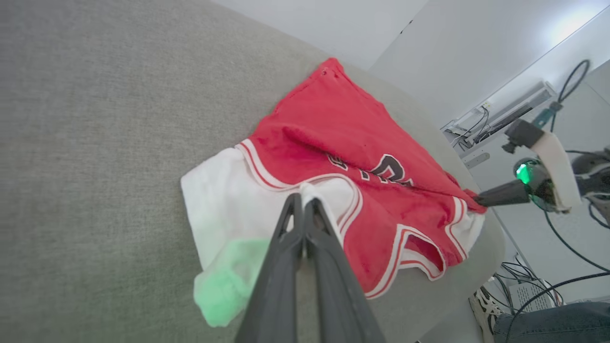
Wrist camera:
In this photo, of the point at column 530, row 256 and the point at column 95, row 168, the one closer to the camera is the point at column 95, row 168.
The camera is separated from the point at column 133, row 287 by 12.7cm.
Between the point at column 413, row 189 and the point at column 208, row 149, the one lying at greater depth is the point at column 413, row 189.
